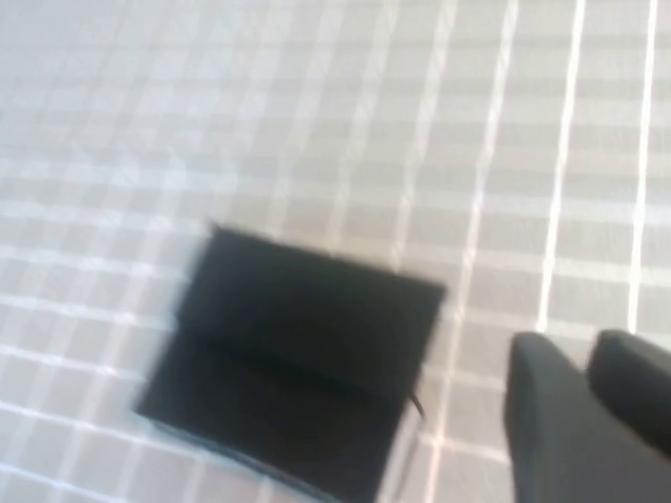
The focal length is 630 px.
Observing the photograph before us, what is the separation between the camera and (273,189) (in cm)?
52.2

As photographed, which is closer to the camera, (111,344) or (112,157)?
(111,344)

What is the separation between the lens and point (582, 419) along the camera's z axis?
79mm

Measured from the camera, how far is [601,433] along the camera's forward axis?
0.075 metres

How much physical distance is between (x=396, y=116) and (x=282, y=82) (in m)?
0.121

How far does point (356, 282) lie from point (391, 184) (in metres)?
0.114

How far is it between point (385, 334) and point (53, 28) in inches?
22.43

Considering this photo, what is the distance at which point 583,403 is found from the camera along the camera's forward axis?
84 millimetres

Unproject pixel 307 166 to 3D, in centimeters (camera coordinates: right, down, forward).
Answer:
(-1.6, -7.7, 52.3)

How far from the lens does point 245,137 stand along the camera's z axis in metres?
0.558

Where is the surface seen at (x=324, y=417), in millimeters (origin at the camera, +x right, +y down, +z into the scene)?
(-1, 94, 373)

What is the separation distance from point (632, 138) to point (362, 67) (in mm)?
230

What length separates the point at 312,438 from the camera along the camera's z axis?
14.53 inches

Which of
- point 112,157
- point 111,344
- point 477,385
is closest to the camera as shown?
point 477,385

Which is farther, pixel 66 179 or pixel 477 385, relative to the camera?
pixel 66 179

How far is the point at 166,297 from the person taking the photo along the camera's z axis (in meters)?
0.498

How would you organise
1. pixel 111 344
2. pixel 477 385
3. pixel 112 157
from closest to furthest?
pixel 477 385 → pixel 111 344 → pixel 112 157

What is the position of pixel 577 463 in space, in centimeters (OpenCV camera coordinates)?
(2.6, 2.1, 6.5)

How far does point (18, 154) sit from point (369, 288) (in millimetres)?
424

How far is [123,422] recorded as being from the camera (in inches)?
17.81

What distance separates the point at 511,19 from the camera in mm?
535

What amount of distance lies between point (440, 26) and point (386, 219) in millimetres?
197

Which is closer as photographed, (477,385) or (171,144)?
(477,385)
